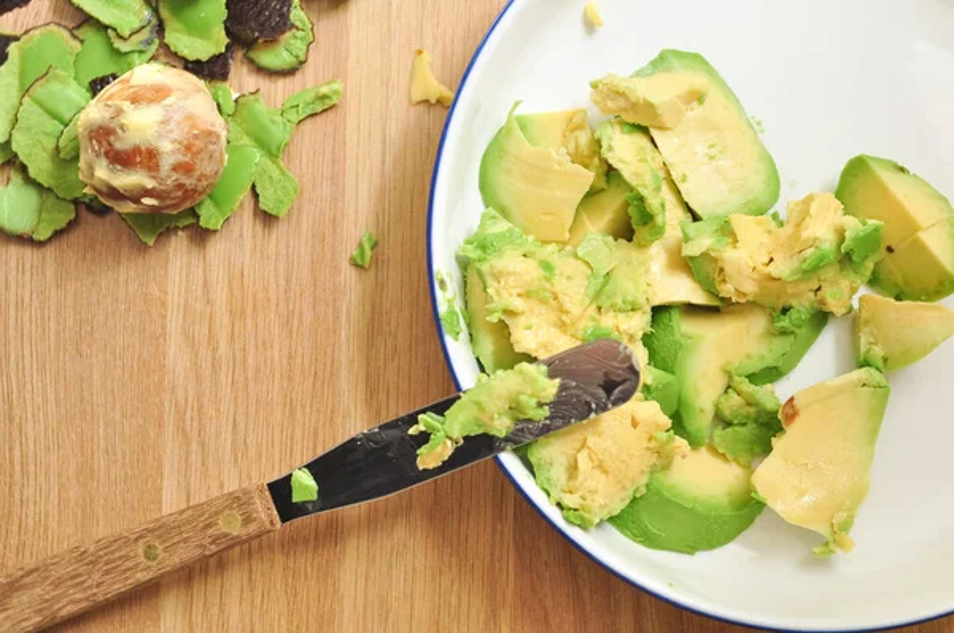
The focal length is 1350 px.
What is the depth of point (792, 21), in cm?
37.7
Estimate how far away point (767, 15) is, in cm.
37.6
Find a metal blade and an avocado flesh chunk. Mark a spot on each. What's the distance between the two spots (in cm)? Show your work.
Metal blade: at (396, 450), depth ≈ 35.2 cm
Avocado flesh chunk: at (786, 256), depth ≈ 35.5 cm
Offset in the image plane ≈ 11.4 cm
Depth offset = 35.5 − 35.2 = 0.3 cm
Straight-line distance = √(offset in the image plane² + depth offset²) = √(11.4² + 0.3²) = 11.4 cm
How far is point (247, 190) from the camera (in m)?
0.381
